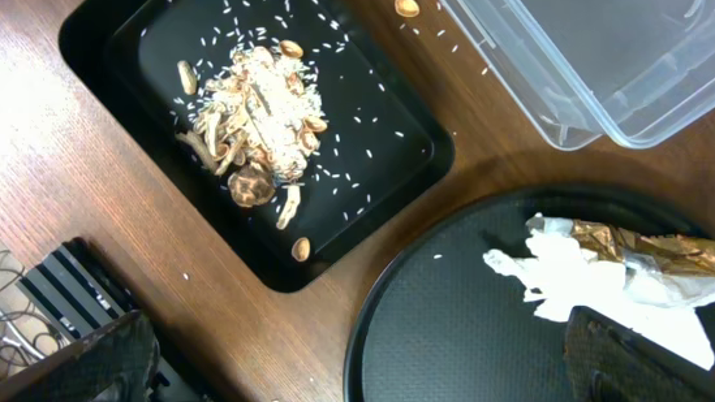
Prompt: What left-right and up-down translation of the end effector aligns it with the round black tray @ (453,350), leaving depth alone? Roughly is fine.
Response: 0.08 meters right, then 0.23 meters down

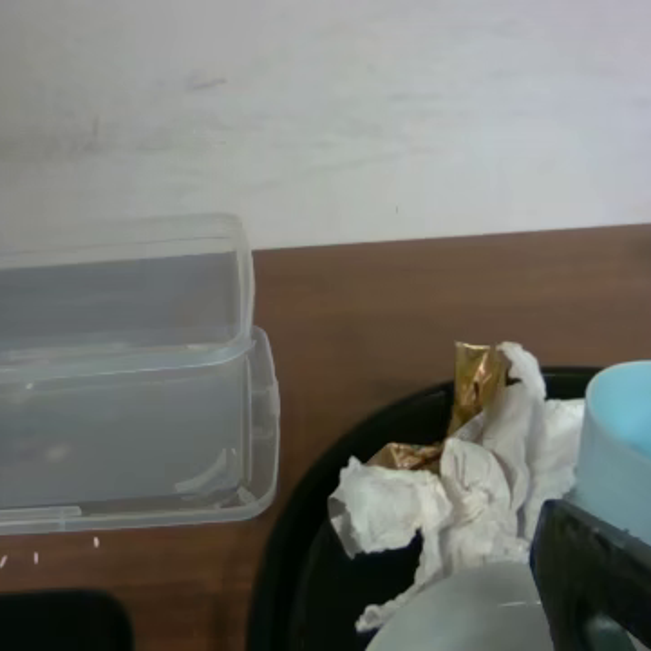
Prompt: What left-right and up-down translation of the end effector aligns it with the round tray @ (317,586), leaving depth alone? Roughly is fine.
Response: 0.03 meters right, then 0.15 meters down

